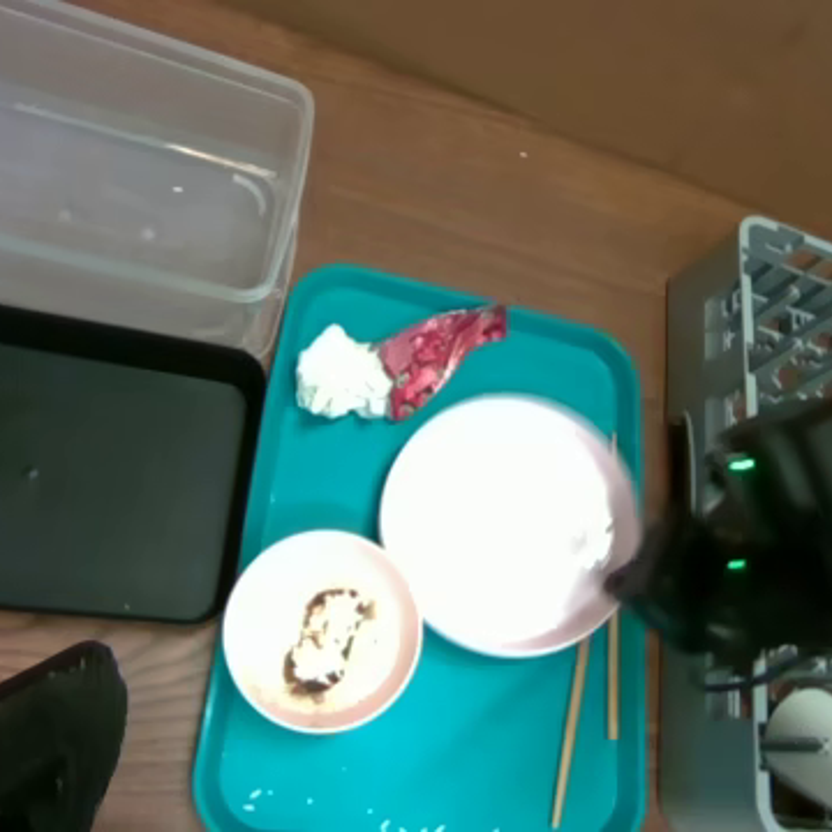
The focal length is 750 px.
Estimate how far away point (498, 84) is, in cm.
70.9
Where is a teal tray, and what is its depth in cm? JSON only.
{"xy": [444, 770], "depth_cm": 49.5}
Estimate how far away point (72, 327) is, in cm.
48.6
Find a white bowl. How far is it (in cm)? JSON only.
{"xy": [511, 498], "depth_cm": 58.2}
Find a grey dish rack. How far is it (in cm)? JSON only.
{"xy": [803, 322], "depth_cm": 73.4}
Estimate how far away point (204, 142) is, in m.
0.582
